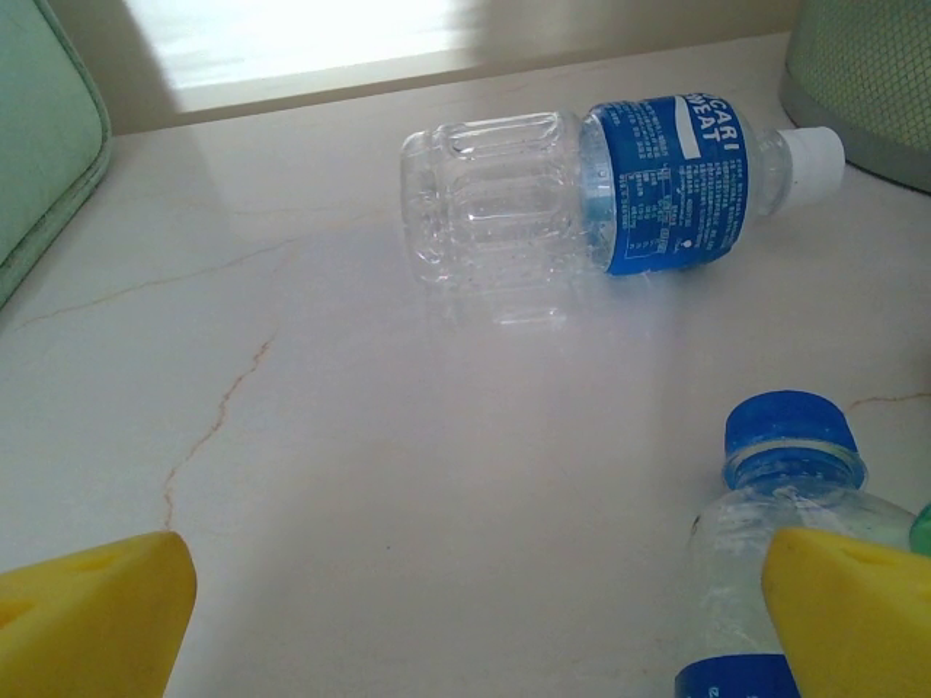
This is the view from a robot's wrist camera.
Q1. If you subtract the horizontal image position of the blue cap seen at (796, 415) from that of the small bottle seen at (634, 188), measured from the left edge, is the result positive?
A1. no

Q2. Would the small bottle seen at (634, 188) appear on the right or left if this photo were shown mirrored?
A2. left

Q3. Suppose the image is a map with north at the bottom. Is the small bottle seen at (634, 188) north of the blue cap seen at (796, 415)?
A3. no

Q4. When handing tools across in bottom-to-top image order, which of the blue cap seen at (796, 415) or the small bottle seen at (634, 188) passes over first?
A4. the blue cap

